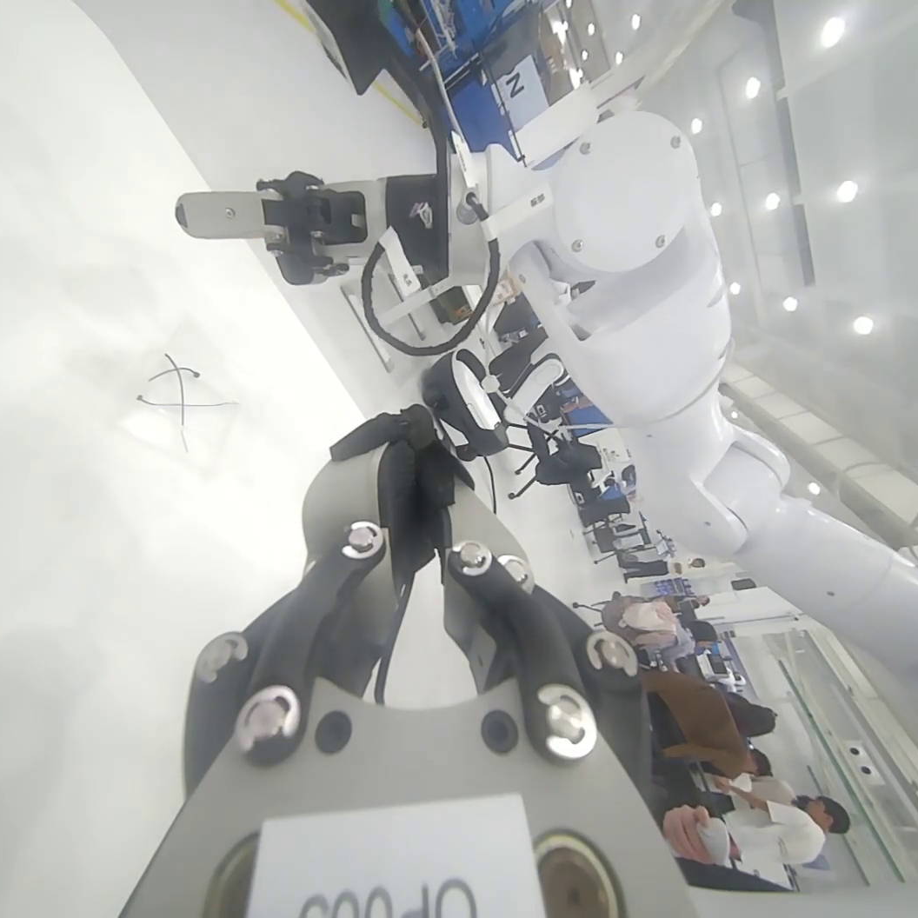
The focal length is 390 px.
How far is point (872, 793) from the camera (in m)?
4.072
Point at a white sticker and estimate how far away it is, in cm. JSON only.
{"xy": [453, 859], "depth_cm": 4.7}
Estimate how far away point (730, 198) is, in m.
4.961
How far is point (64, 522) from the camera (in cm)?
25.0
